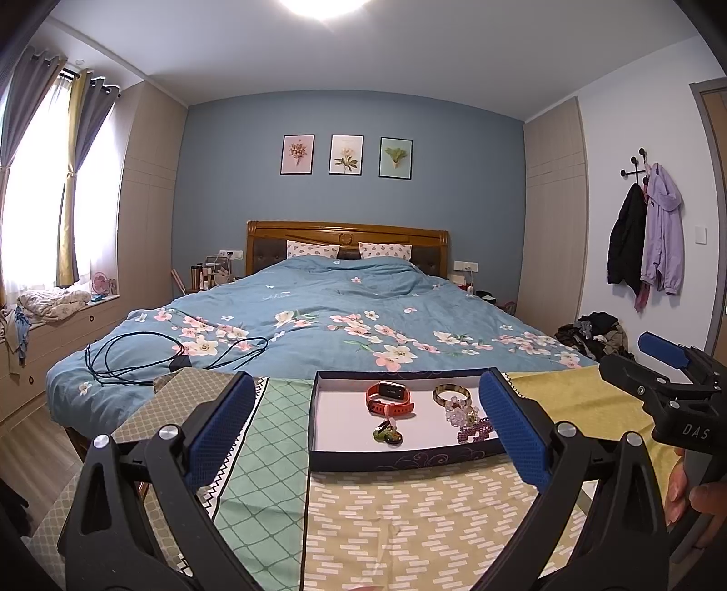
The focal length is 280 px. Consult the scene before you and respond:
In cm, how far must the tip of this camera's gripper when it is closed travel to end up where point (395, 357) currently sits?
60.6

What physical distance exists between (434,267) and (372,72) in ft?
6.041

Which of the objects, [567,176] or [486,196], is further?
[486,196]

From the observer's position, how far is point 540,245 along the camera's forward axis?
2231mm

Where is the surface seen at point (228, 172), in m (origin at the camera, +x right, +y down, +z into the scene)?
(-1.336, -1.163, 2.291)

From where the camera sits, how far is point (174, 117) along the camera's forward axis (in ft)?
6.264

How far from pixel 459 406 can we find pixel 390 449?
5.36 inches

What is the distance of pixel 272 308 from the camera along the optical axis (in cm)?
108.1

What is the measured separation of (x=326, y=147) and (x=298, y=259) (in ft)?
3.606

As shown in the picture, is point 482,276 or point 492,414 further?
point 482,276

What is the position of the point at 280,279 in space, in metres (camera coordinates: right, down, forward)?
(-0.551, -0.087, 1.728)

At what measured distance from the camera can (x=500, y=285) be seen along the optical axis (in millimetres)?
2605

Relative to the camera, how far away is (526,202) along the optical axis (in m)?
2.432

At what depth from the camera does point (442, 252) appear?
2.421m

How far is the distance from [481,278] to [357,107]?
6.689 feet

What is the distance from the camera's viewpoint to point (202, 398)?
345 millimetres

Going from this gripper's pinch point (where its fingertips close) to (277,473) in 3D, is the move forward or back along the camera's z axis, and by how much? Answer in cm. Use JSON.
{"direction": "forward", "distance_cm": 10.8}

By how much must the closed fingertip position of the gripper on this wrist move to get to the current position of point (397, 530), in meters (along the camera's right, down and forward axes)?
(0.028, 0.173, 0.048)

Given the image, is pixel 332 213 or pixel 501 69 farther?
pixel 332 213

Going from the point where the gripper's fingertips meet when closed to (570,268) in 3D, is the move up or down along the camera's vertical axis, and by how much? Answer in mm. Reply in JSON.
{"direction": "up", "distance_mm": 234}

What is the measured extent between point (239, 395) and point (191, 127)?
3.281 metres

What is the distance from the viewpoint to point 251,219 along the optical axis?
2390mm

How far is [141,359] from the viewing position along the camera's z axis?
0.567 metres

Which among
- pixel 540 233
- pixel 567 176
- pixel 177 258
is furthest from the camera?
pixel 177 258

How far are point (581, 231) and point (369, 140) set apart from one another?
1995mm

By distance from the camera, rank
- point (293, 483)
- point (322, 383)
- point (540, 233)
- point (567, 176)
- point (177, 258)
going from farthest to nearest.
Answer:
point (177, 258), point (540, 233), point (567, 176), point (322, 383), point (293, 483)

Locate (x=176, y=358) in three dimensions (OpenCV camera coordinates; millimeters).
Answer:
(-504, 173, 604)
